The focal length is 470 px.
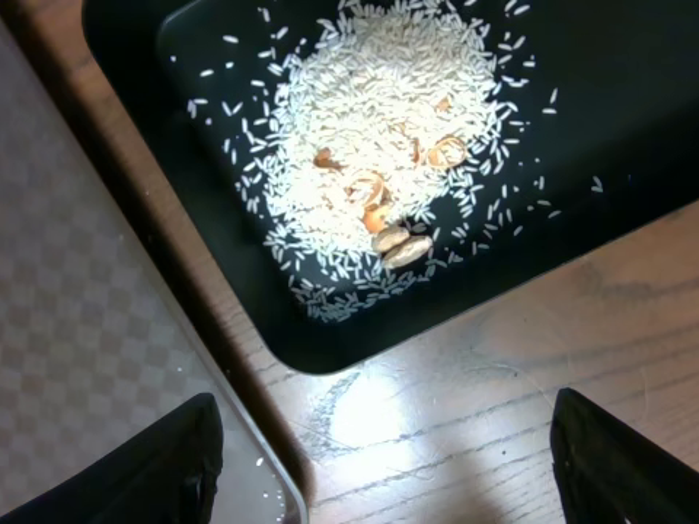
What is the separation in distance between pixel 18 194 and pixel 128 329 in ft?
0.283

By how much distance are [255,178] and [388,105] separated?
7.3 centimetres

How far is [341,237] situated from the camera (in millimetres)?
236

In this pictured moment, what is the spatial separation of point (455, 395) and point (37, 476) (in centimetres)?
24.5

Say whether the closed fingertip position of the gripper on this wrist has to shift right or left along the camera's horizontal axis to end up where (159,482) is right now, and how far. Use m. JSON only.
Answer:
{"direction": "left", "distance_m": 0.034}

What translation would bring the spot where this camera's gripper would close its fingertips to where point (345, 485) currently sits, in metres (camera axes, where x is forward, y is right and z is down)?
(0.182, -0.007, 0.096)

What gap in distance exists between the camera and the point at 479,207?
0.752ft

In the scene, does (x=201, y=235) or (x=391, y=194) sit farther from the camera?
(x=391, y=194)

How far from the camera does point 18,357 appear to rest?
26.6 cm

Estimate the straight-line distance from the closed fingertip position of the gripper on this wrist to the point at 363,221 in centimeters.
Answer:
14.6

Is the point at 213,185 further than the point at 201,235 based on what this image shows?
Yes

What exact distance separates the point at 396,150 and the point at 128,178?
0.442 ft

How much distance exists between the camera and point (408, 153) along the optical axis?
0.726 feet

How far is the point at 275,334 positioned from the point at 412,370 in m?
0.081

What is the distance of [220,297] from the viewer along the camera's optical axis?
25.4 centimetres

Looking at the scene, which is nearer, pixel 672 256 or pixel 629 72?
pixel 629 72

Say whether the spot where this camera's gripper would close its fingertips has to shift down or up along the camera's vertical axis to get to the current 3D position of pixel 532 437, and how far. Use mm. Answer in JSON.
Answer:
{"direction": "down", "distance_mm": 65}

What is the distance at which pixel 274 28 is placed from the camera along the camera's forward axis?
0.218 metres

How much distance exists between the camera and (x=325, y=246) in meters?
0.238

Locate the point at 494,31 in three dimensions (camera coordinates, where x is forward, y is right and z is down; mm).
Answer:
(210, 66, -105)

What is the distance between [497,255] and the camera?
23.1 centimetres

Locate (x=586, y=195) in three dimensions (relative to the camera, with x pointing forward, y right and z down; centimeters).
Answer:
(22.4, 11.6, -3.2)

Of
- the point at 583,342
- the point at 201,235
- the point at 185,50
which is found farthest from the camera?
the point at 583,342

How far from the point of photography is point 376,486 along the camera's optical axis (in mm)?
275

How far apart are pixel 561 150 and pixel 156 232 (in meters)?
0.206

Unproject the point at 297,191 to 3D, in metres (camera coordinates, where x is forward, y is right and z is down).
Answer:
(0.232, -0.025, -0.034)

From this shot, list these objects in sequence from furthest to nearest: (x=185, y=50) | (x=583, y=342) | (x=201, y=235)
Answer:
(x=583, y=342), (x=185, y=50), (x=201, y=235)
